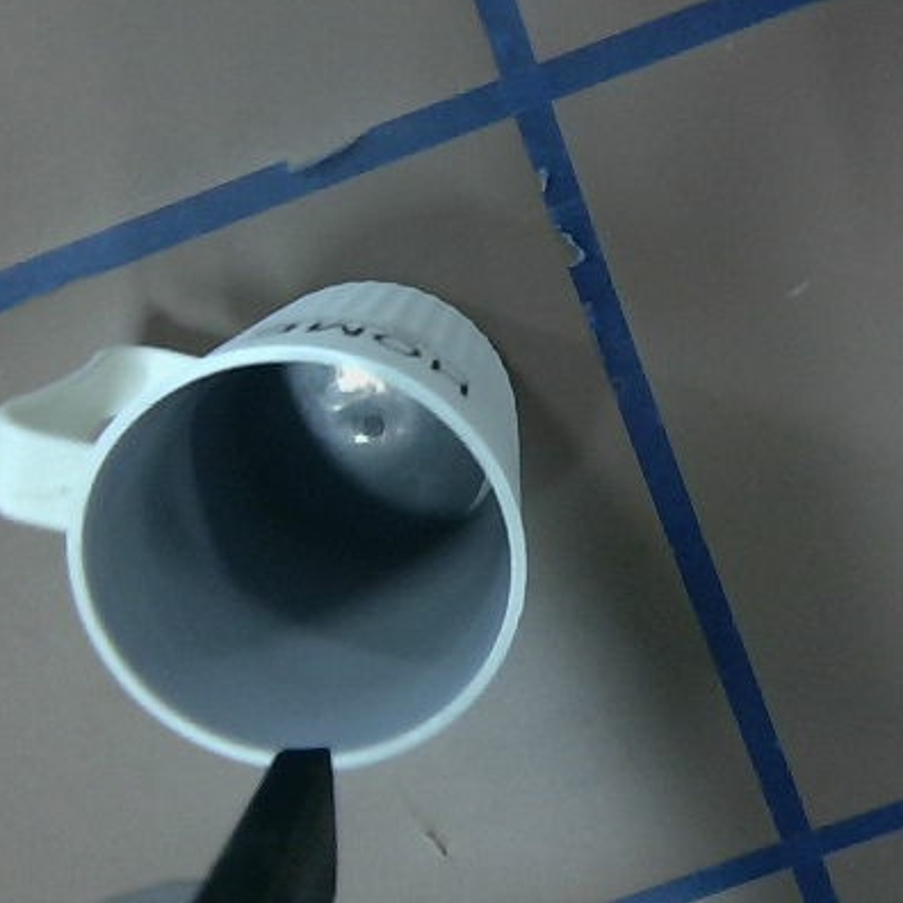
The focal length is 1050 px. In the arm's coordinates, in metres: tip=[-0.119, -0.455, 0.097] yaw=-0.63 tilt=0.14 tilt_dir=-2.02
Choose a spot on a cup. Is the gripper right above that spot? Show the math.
Cup: at (283, 507)
Going straight down, the gripper lands at: (606, 526)
Gap right in the image ≈ -0.078 m
Gap up in the image ≈ 0.009 m
Image right, in the arm's axes = (cos(yaw), sin(yaw)) = (cos(-0.63), sin(-0.63)) = (0.808, -0.589)
Image up, in the arm's axes = (-sin(yaw), cos(yaw)) = (0.589, 0.808)
Move = gap right · image right + gap up · image up = -0.078 · (0.808, -0.589) + 0.009 · (0.589, 0.808) = (-0.058, 0.053) m
Goal = tip + move = (-0.119, -0.455) + (-0.058, 0.053) = (-0.177, -0.402) m
Length of the move = √((-0.058)² + 0.053²) = 0.079 m
Lined up (within 0.02 m)? 0.079 ≥ 0.02, so no
